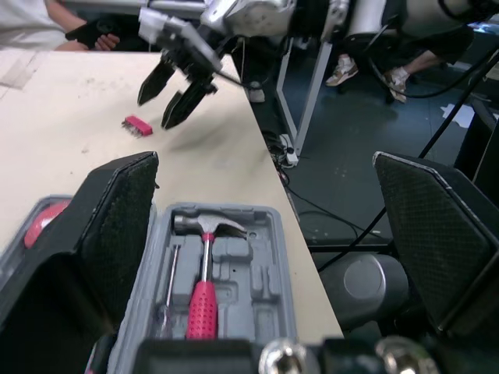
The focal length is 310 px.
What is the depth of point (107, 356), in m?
0.214
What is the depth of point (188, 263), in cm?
28.1
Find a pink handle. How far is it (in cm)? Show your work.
Position in the image: (201, 325)
Endpoints: (189, 310), (217, 310)
Size in the image = 217 − 189 = 28 px
Real size ≈ 2.2 cm
Depth = focal length × real size / size in the image = 310 × 2.2 / 28 = 24.4 cm
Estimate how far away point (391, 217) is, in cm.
9.0
